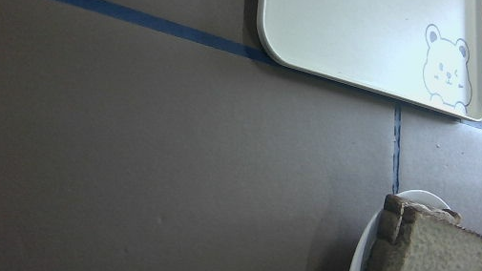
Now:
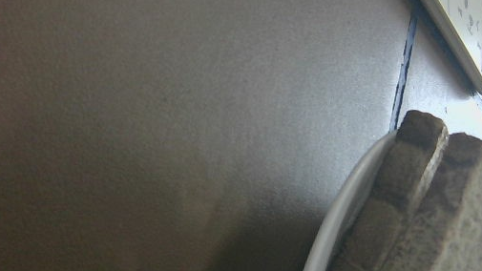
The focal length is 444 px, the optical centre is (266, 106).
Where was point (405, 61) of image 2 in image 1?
[396, 138]
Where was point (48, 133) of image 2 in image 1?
[247, 258]
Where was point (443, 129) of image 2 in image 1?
[402, 204]
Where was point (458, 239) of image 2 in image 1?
[413, 254]
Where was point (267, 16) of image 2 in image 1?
[310, 170]
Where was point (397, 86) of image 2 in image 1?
[393, 156]
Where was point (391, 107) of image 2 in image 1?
[391, 170]
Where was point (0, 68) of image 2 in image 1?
[231, 244]
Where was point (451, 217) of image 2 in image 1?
[407, 246]
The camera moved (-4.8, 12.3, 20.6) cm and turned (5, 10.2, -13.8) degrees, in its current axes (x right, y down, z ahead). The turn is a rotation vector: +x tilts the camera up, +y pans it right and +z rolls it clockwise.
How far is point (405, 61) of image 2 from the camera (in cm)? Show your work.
Same point in image 1: (396, 138)
Lens distortion: small
Without the rotation = (396, 138) rotated by (-5, -10.2, 13.8) degrees = (300, 196)
Disparity in y = 196 − 61 = 135 px
Pixels from centre = 196 − 106 = 90 px
Depth = (focal length × move down − pixels from centre × move ahead) ÷ disparity = (444 × 12.3 − 90 × 20.6) ÷ 135 = (5461.2 − 1854) ÷ 135 = 3607.2 ÷ 135 = 26.7 cm
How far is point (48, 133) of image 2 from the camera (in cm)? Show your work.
Same point in image 1: (247, 258)
Lens distortion: small
Without the rotation = (247, 258) rotated by (-5, -10.2, 13.8) degrees = (121, 289)
Disparity in y = 289 − 133 = 156 px
Pixels from centre = 289 − 106 = 183 px
Depth = (focal length × move down − pixels from centre × move ahead) ÷ disparity = (444 × 12.3 − 183 × 20.6) ÷ 156 = (5461.2 − 3769.8) ÷ 156 = 1691.4 ÷ 156 = 10.8 cm
